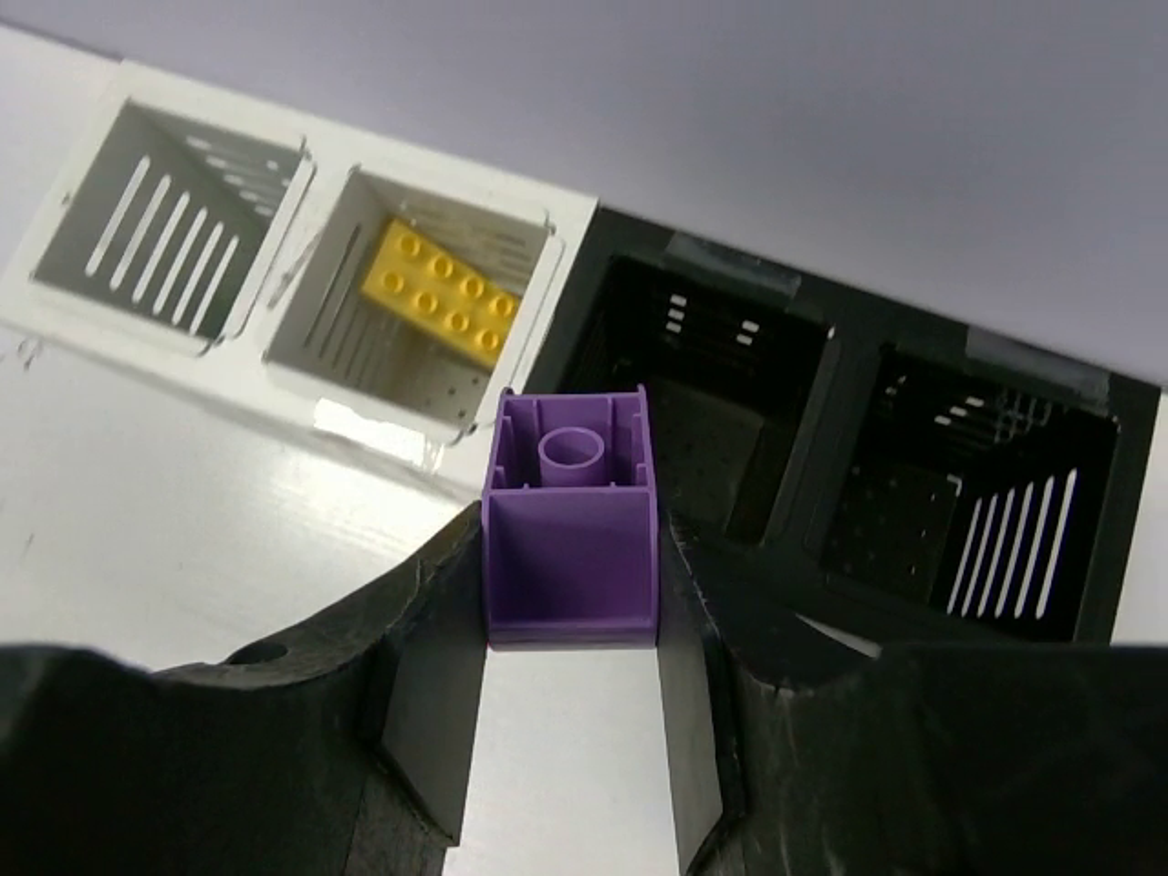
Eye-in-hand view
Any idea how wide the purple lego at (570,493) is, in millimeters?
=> Around 31 millimeters.
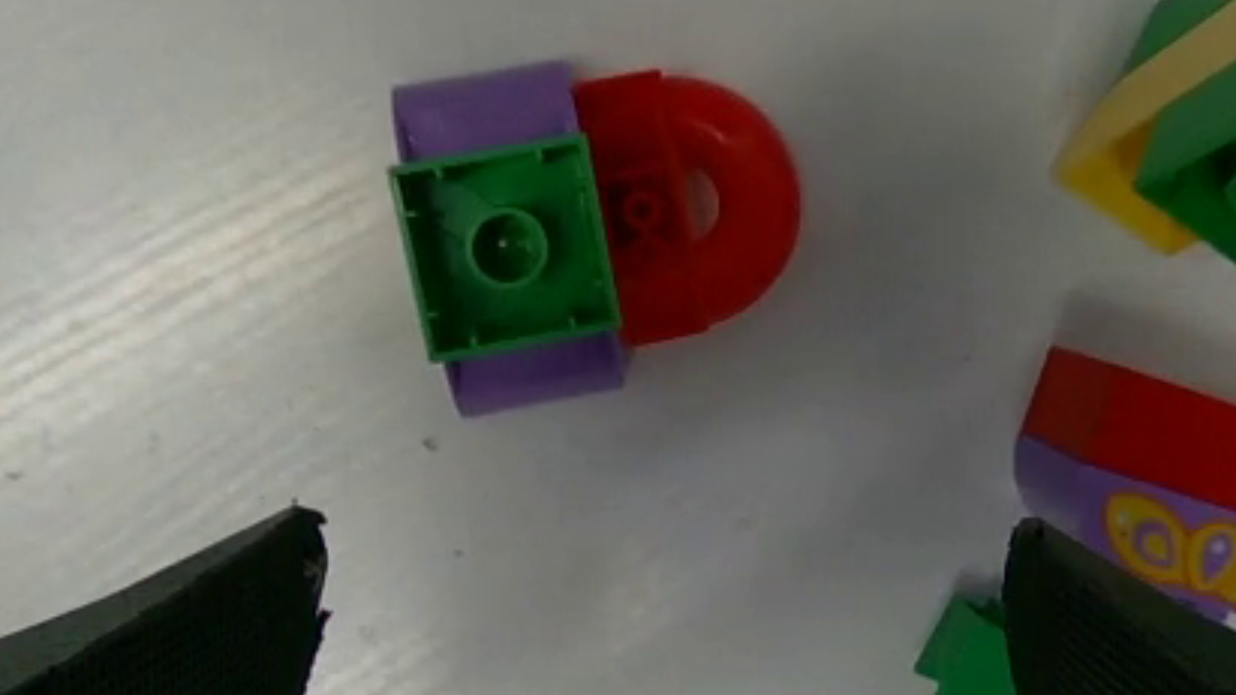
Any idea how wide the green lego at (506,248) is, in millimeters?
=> Around 31 millimeters.
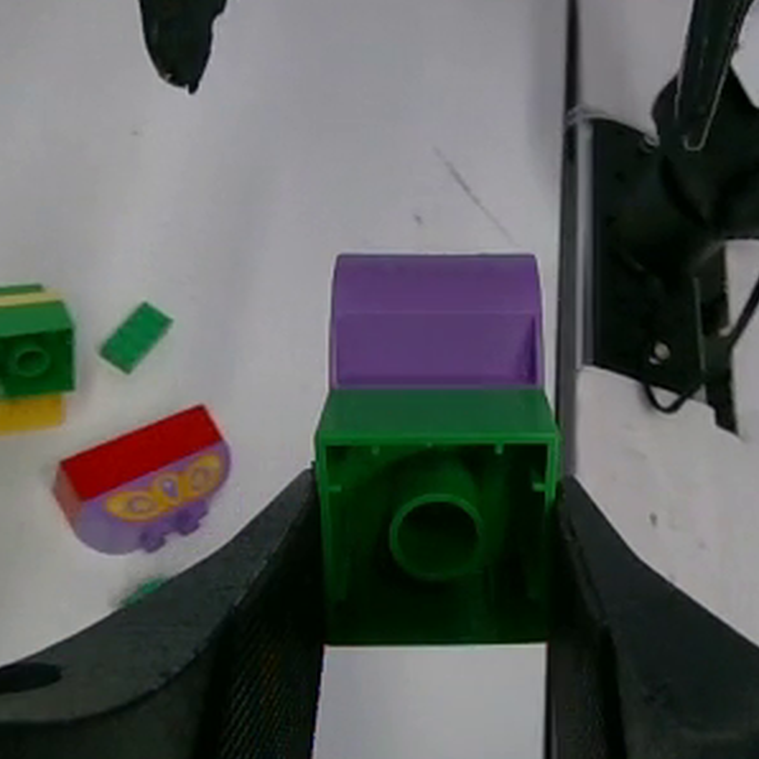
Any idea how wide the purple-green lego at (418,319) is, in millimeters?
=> Around 20 millimeters.
